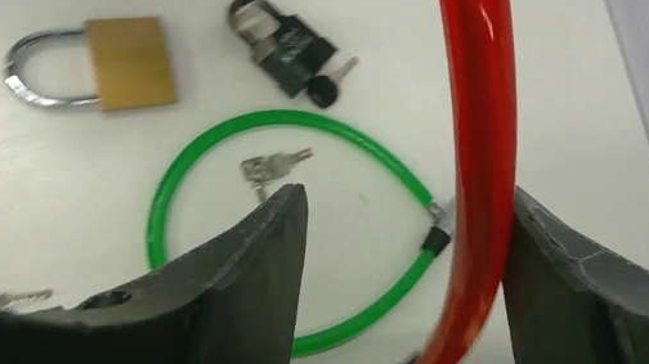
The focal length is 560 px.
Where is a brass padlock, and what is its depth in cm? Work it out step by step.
Position in the image: (135, 81)
Edges: (83, 27), (92, 105)
Size in the image = sqrt((92 - 83)**2 + (105 - 27)**2) = 79 px
Real size ~ 5.4 cm
Depth = focal length * real size / size in the image = 560 * 5.4 / 79 = 38.3 cm
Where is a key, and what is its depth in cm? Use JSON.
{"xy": [321, 88], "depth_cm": 46.6}
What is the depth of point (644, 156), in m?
0.667
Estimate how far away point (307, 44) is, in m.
0.449
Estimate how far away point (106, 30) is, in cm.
38.6
